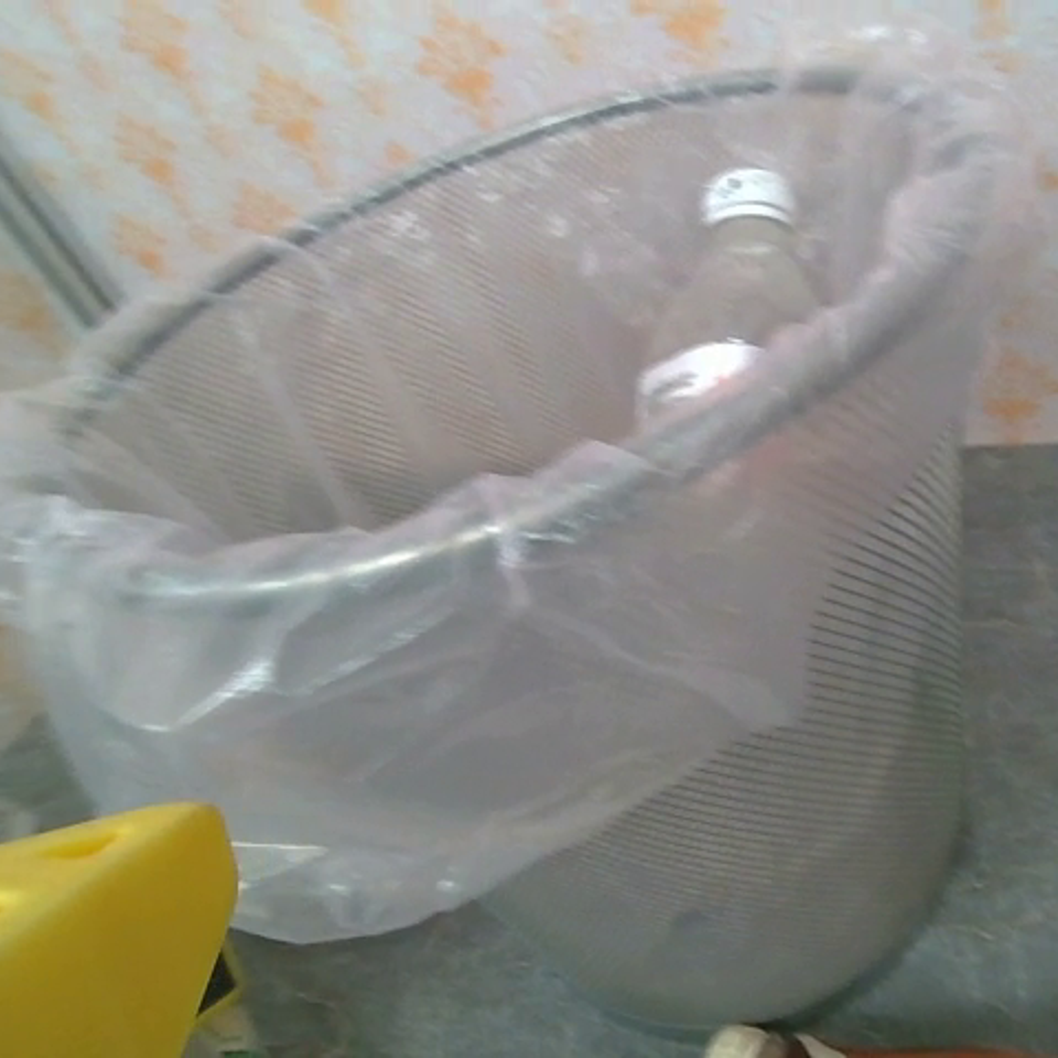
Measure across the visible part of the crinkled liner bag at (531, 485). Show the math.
True size ≈ 20.8 cm
Opposite edges: (55, 728), (1019, 238)
Apparent size = √((1019 - 55)² + (728 - 238)²) = 1081 px
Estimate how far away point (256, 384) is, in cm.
30.5
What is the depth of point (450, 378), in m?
0.363
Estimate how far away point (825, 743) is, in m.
0.225
